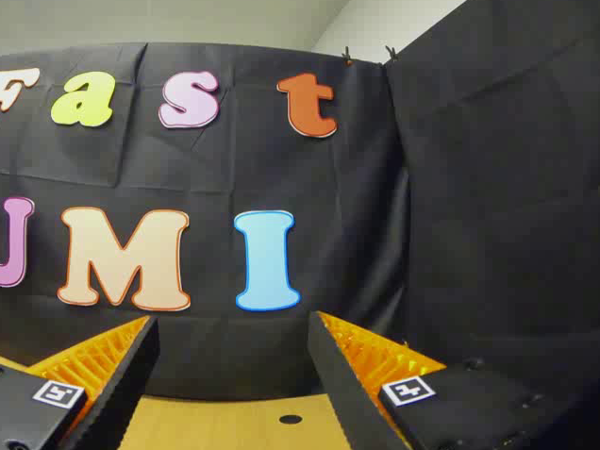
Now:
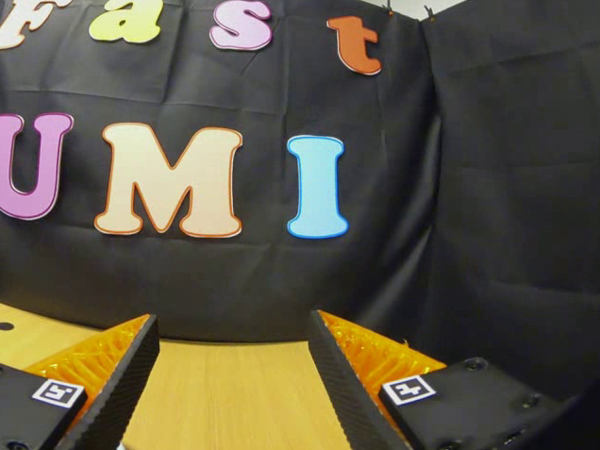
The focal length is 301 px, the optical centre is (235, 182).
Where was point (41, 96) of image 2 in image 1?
[10, 179]
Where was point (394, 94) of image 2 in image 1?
[352, 153]
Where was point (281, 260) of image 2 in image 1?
[231, 332]
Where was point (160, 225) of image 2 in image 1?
[114, 299]
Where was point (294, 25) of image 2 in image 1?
[242, 93]
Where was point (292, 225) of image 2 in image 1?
[241, 299]
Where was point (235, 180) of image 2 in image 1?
[182, 259]
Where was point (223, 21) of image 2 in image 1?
[171, 97]
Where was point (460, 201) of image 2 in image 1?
[431, 257]
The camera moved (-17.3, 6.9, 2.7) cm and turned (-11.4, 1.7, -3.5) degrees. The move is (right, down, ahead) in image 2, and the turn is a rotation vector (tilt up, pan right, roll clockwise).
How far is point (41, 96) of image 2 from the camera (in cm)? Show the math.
Same point in image 1: (10, 179)
Lens distortion: too large to triangulate
Depth by eye ≈ 68.0 cm
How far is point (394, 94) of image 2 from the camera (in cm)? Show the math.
Same point in image 1: (352, 153)
Lens distortion: too large to triangulate
Depth by eye ≈ 90.1 cm
